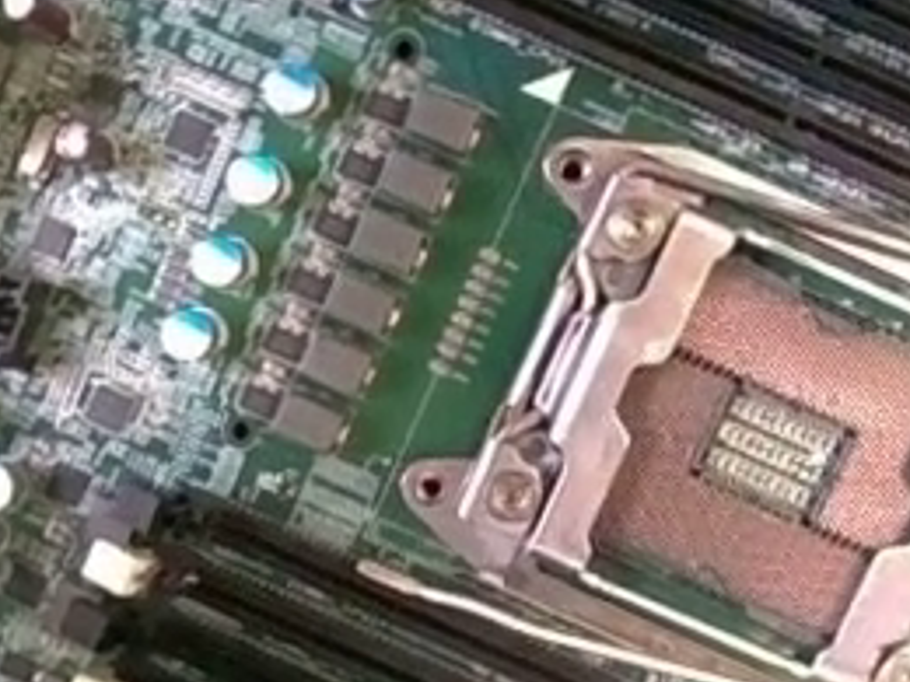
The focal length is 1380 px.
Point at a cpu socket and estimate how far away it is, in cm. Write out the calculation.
Pixel: (792, 463)
Edges: (676, 660), (875, 224)
Span in pixels = sqrt((875 - 676)**2 + (660 - 224)**2) = 479 px
True span ~ 7.5 cm
Depth = focal length * true span / span in pixels = 1380 * 7.5 / 479 = 21.6 cm
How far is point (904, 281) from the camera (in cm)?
21.5
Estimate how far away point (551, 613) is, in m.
0.22
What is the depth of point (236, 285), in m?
0.22
